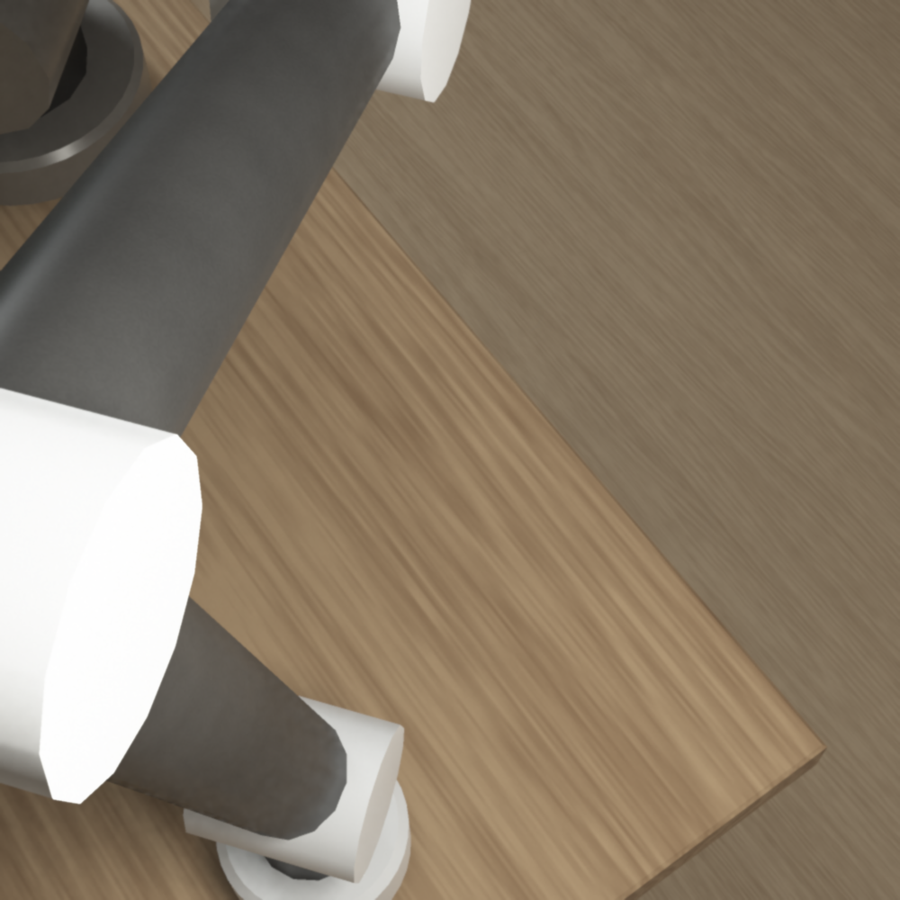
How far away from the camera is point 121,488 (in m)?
0.238

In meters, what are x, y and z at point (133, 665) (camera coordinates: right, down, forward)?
(-0.052, 0.036, 0.265)

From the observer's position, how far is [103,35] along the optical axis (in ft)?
2.816

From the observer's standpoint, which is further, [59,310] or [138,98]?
[138,98]

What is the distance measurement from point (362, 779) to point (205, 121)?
0.292m

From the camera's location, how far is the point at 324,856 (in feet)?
1.884

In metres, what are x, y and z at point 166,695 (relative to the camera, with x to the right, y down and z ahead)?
(-0.057, 0.050, 0.325)

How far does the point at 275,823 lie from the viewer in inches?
20.34

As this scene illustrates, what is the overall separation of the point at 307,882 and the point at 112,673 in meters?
0.413

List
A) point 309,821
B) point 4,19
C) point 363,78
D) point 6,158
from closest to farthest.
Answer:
point 363,78 < point 309,821 < point 4,19 < point 6,158

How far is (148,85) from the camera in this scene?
0.866 metres

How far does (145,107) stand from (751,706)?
0.449 meters

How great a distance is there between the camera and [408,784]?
69.9 cm

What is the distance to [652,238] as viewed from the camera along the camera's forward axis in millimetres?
1622

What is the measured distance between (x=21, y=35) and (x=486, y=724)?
38.0 cm

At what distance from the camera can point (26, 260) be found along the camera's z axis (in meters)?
0.301

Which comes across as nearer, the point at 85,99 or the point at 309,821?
the point at 309,821

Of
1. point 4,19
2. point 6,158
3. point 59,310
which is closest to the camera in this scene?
point 59,310

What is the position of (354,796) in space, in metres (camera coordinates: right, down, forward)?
(-0.034, 0.122, 0.568)

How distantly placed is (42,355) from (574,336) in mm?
1313

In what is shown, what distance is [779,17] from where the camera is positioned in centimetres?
175.9

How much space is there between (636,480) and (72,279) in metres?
1.227
